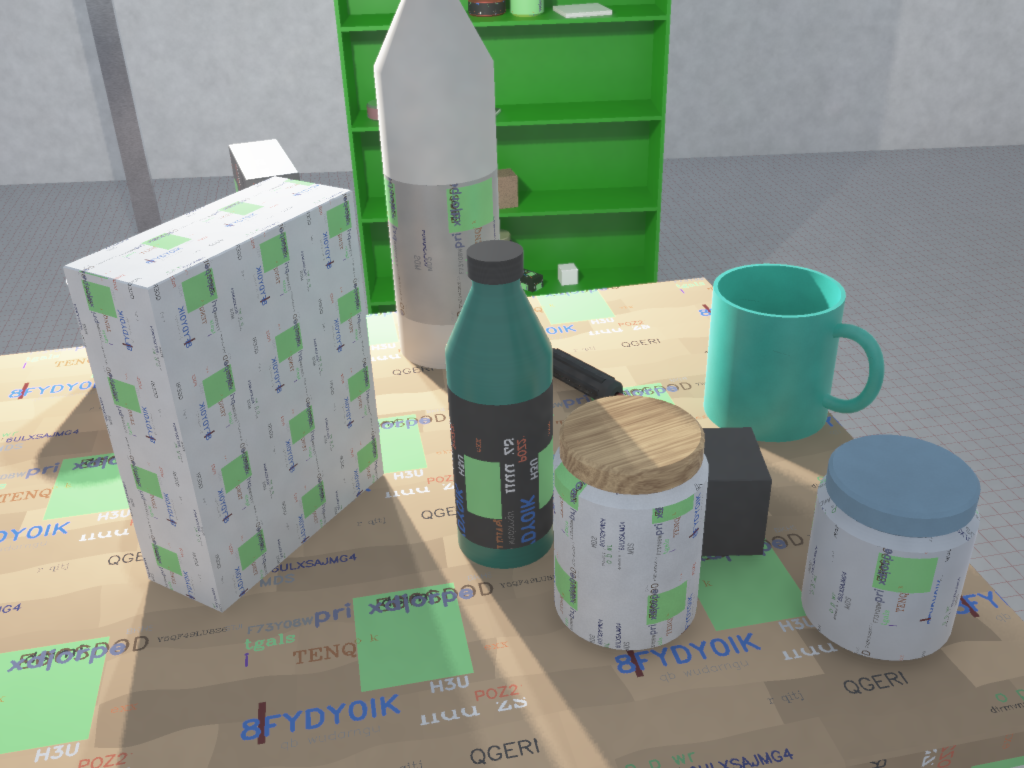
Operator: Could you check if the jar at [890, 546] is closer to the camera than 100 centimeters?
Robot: yes
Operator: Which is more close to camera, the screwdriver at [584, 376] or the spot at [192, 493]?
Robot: spot at [192, 493]
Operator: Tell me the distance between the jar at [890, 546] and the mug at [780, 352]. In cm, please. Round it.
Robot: 21
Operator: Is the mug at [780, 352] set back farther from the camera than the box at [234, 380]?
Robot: yes
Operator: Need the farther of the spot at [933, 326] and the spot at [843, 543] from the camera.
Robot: spot at [933, 326]
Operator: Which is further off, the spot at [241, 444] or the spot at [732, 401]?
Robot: spot at [732, 401]
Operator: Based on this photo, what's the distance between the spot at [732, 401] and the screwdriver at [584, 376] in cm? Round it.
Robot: 12
